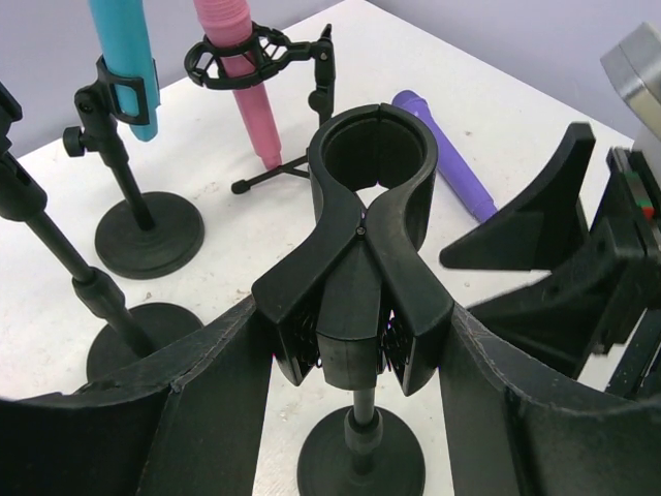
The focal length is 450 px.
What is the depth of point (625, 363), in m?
0.48
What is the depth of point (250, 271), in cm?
49.6
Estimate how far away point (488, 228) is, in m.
0.28
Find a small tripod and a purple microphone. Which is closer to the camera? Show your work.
Small tripod: pixel (151, 227), depth ≈ 49.2 cm
Purple microphone: pixel (455, 171), depth ≈ 57.7 cm
Comparison: 49.2 < 57.7
Answer: small tripod
